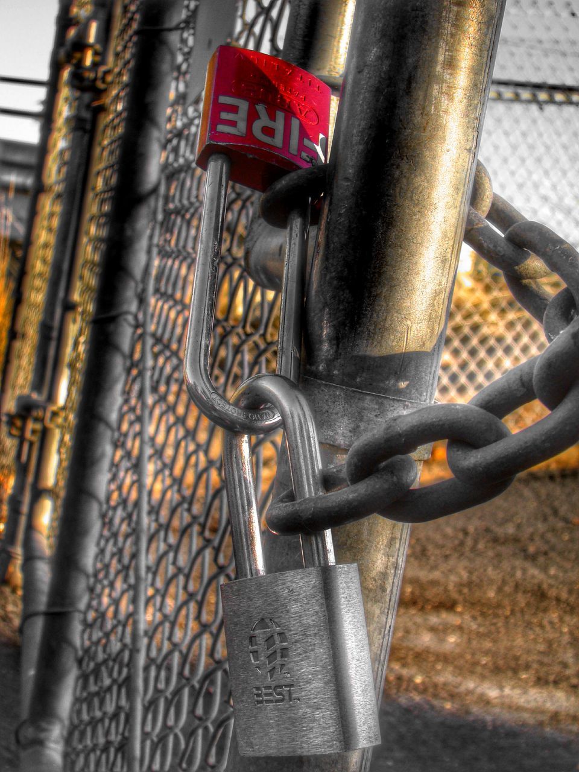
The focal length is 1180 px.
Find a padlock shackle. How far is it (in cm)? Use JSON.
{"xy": [208, 310], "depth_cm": 34.1}
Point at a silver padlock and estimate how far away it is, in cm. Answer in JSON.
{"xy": [292, 613], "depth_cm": 32.3}
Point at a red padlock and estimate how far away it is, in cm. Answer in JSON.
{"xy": [255, 157], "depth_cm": 36.2}
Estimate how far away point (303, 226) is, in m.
0.36
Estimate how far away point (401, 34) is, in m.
0.34
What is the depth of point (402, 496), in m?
0.31
